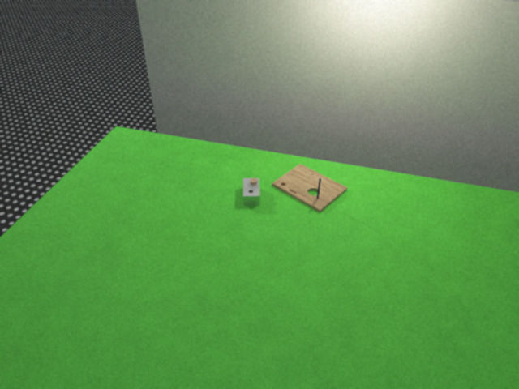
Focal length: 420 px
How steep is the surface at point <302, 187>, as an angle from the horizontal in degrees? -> 0
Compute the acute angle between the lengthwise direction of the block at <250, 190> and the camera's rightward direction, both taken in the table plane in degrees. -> 89
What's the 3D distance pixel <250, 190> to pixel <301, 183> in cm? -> 15
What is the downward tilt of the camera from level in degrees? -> 40
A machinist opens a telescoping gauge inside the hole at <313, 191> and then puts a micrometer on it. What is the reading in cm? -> 3
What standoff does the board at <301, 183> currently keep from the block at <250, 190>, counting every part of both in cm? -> 4
